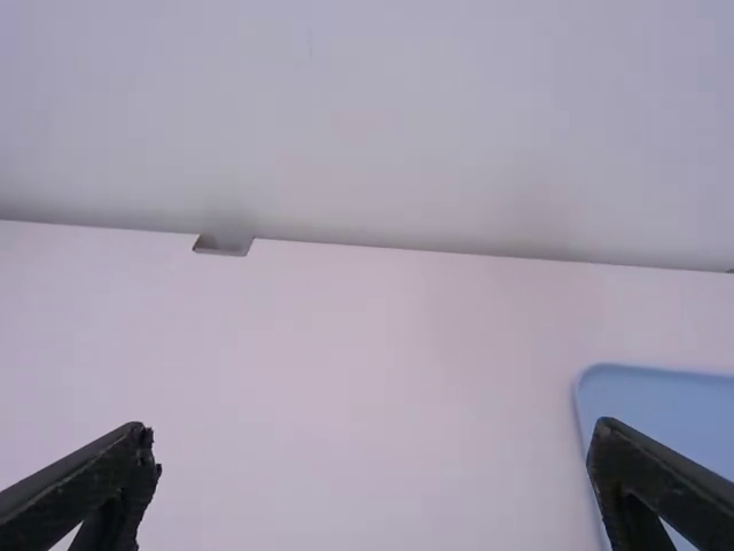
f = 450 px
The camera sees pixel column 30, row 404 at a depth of 36.8 cm.
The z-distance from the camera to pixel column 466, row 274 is 46.9 cm.
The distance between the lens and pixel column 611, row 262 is 49.7 cm.
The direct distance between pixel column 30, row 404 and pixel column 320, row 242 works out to 31.5 cm.
